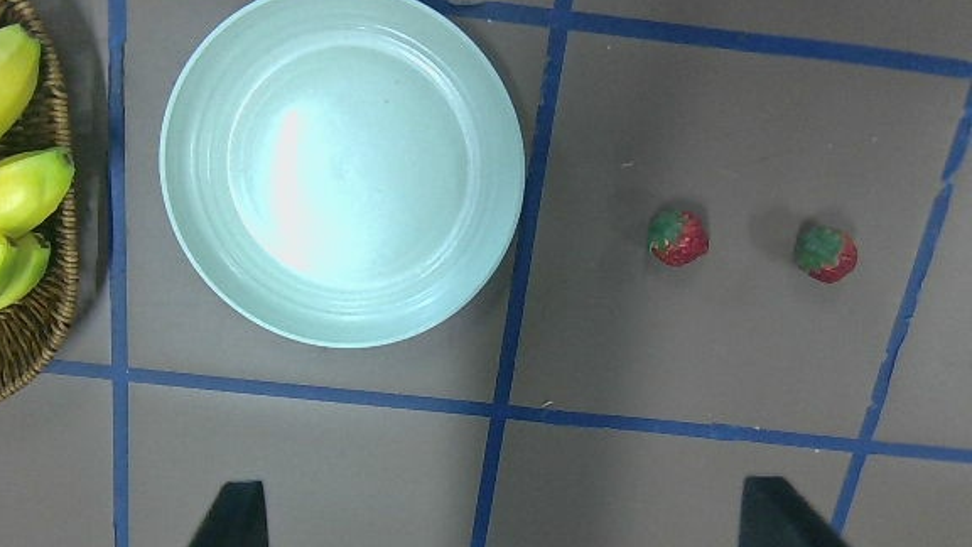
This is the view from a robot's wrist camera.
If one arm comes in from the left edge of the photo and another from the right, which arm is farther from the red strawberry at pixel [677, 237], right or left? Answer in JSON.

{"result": "left"}

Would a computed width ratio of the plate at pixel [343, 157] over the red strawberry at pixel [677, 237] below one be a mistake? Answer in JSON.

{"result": "yes"}

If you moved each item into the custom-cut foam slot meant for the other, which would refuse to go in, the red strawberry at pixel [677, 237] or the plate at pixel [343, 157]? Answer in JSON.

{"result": "the plate"}

